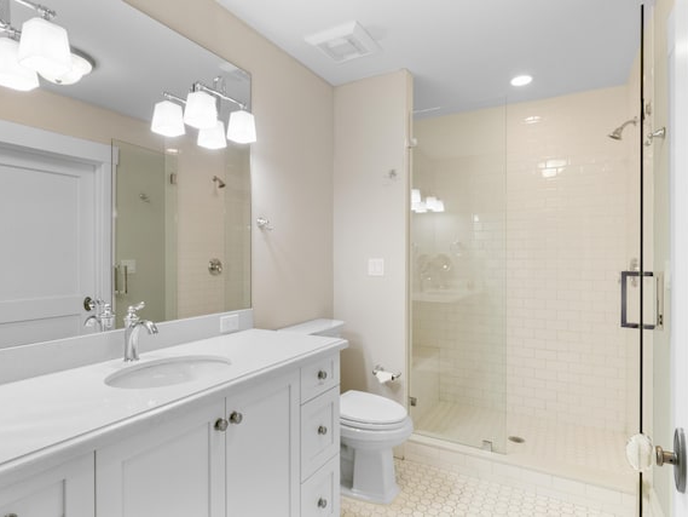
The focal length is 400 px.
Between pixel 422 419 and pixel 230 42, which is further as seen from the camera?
pixel 422 419

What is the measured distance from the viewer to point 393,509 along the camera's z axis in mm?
2008

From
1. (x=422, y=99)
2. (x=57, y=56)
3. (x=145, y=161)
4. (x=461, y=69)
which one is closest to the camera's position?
(x=57, y=56)

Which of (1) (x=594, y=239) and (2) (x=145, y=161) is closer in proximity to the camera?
(2) (x=145, y=161)

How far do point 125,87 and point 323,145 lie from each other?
4.44 ft

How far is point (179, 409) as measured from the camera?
1.05m

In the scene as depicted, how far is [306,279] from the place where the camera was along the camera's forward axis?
101 inches

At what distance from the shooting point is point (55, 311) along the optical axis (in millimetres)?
1365

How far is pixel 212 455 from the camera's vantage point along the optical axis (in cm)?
118

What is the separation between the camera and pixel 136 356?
1449mm

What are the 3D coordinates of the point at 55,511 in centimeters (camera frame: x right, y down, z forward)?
(-60, 52, 83)

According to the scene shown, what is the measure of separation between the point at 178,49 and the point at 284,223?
1.01 meters

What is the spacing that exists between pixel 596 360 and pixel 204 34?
318 cm

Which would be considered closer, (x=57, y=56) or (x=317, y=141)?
(x=57, y=56)

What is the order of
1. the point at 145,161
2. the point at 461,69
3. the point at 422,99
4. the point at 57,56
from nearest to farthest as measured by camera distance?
the point at 57,56 < the point at 145,161 < the point at 461,69 < the point at 422,99

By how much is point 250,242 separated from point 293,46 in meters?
1.15

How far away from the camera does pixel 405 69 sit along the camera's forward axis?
2555 mm

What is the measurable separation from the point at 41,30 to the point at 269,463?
156 centimetres

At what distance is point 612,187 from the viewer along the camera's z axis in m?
2.82

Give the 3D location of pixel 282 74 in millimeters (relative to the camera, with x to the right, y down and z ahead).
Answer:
(-361, -1075, 2363)

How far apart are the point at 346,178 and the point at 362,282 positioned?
72 centimetres

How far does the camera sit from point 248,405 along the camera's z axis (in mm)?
1302

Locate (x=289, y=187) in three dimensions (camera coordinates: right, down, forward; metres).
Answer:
(-0.33, -0.43, 2.42)
